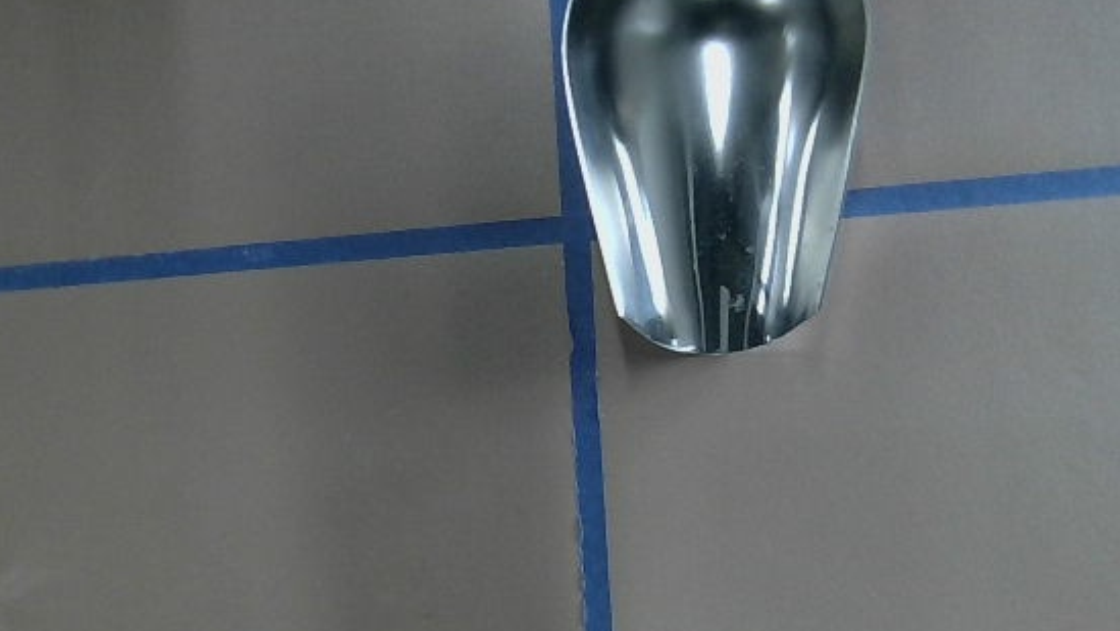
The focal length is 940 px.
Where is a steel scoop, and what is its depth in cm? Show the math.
Pixel: (717, 23)
Opposite edges: (574, 131), (853, 131)
Apparent size = 853 - 574 = 279 px
Physical size: about 9.1 cm
Depth = focal length * physical size / apparent size = 940 * 9.1 / 279 = 30.7 cm
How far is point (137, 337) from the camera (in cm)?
36.4
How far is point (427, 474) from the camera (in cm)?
34.9
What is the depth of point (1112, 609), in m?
0.320
